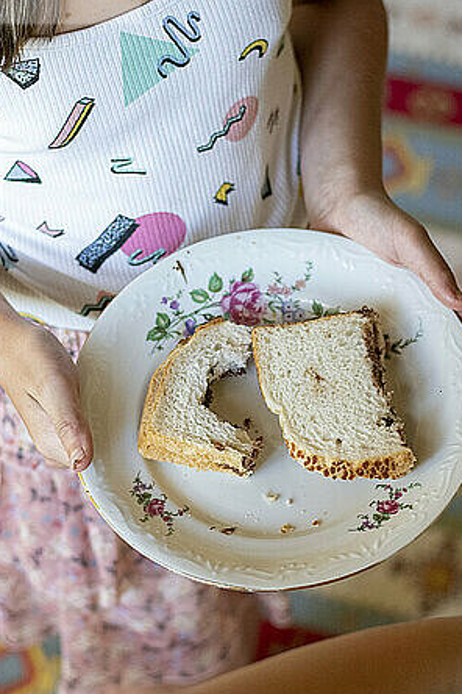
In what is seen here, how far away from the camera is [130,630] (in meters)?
1.13

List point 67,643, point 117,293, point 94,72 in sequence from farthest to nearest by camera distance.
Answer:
point 67,643, point 117,293, point 94,72

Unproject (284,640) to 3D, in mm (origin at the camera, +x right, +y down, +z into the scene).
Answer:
(80, 435, 1436)

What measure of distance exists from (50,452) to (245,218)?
316mm

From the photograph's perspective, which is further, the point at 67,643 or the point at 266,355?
the point at 67,643

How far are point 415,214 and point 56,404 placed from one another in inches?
48.0

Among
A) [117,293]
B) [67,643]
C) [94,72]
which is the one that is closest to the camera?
[94,72]

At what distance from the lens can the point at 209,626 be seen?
3.69ft

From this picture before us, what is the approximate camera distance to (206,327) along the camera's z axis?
0.90 m

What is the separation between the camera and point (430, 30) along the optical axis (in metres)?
2.05

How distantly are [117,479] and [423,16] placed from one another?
1.58m

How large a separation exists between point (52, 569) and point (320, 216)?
0.48 meters

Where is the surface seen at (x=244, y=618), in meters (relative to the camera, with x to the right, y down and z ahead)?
(0.02, 0.35, 1.24)

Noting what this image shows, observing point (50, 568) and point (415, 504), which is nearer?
point (415, 504)

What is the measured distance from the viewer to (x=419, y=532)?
78cm

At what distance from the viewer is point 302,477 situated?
85 cm

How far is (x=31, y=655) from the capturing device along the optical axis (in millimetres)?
1438

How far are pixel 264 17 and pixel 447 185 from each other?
1110mm

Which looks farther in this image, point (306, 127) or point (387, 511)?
point (306, 127)

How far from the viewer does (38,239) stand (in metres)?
0.90

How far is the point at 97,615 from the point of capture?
3.64 ft

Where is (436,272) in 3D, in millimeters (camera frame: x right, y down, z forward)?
(185, -67, 883)

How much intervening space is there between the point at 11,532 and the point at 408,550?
691 millimetres
